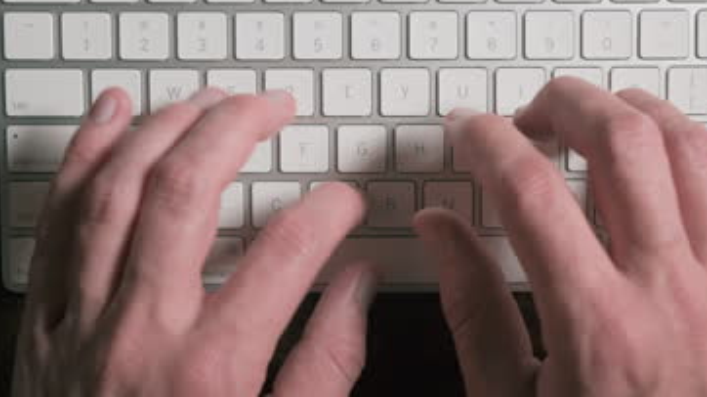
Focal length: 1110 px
How far is it from the white keyboard near (422, 67) over to the spacebar near (413, 259)?
(A) 1.5 centimeters
(B) 6.4 centimeters
(C) 2.4 centimeters
(D) 4.0 centimeters

(B)

How far is the white keyboard near (422, 67) from where the picture was taken?
(A) 36.6 centimeters
(B) 58.6 centimeters
(C) 22.9 centimeters
(D) 93.8 centimeters

(A)

What's the depth to the spacebar?
(A) 69.7 centimeters
(B) 37.1 centimeters
(C) 19.7 centimeters
(D) 10.5 centimeters

(B)

